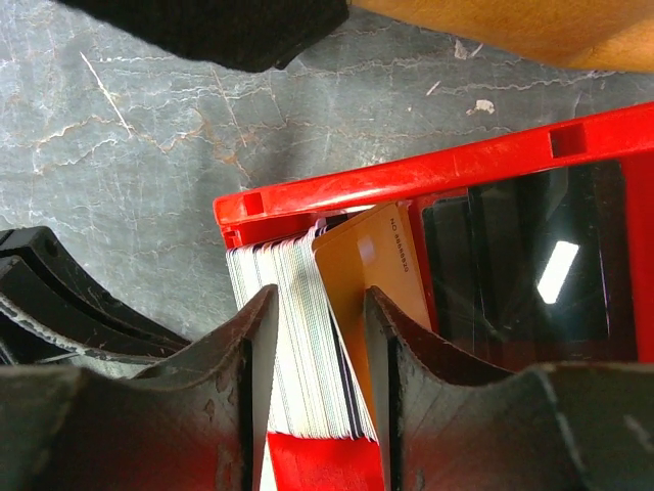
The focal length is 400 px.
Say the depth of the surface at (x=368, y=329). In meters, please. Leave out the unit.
0.13

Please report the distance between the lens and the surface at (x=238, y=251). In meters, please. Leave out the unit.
0.17

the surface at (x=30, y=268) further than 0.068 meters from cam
yes

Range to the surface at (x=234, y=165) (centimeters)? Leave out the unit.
23

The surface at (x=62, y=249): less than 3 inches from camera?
no

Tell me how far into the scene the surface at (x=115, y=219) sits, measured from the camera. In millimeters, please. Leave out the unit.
276

